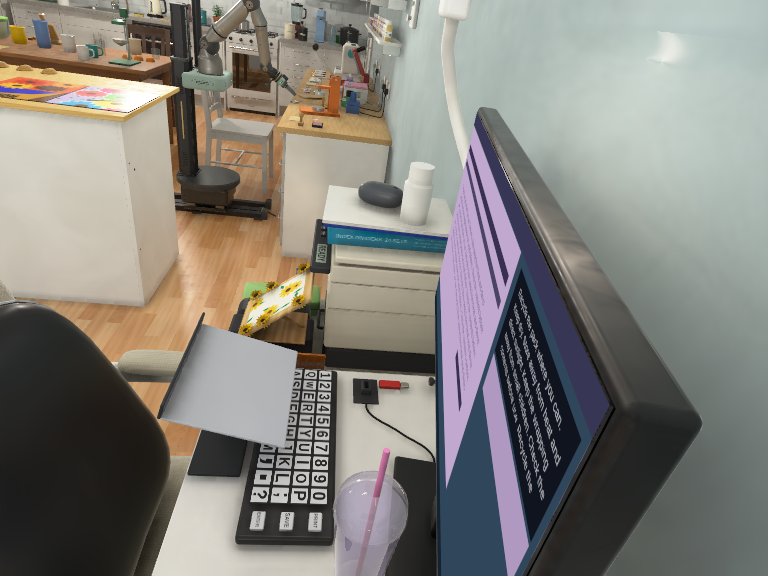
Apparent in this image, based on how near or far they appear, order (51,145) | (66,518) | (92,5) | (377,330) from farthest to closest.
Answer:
(92,5) > (51,145) > (377,330) > (66,518)

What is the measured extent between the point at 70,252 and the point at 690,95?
241.5cm

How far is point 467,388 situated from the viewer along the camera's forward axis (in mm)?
449

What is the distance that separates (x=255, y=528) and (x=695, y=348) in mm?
582

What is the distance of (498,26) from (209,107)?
3122 millimetres

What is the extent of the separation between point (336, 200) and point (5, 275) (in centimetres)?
195.9

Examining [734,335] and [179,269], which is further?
[179,269]

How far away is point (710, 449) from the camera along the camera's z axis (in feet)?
1.291

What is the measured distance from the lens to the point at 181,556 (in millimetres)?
640

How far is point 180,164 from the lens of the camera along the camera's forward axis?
3.220 m

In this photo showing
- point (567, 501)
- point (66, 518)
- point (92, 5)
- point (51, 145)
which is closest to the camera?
point (567, 501)

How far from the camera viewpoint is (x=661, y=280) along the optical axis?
467mm

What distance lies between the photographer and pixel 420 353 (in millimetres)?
1143

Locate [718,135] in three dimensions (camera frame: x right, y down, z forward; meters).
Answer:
(0.287, -0.131, 0.413)

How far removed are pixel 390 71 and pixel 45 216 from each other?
6.927 feet

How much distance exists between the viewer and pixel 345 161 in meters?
2.700

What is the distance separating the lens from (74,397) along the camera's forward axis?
747 mm

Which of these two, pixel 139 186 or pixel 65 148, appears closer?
pixel 65 148

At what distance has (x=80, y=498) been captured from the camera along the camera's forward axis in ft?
2.298

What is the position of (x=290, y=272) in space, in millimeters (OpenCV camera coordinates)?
(-547, -91, 2819)

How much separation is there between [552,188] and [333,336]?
1.925 feet

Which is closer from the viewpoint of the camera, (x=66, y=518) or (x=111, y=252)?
(x=66, y=518)

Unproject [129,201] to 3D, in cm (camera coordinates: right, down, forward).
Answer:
(-109.2, -37.1, 206.6)
